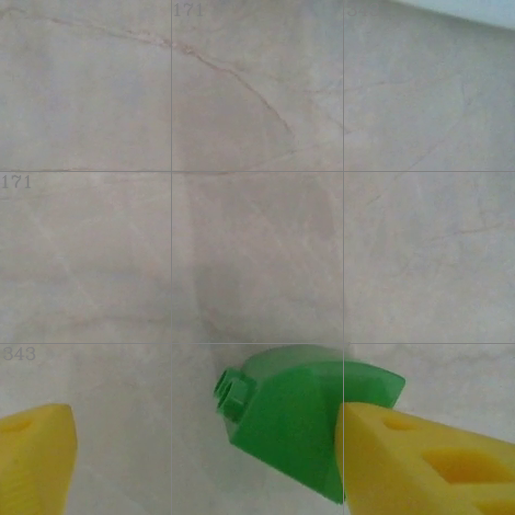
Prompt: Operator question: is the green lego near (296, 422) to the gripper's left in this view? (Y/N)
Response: N

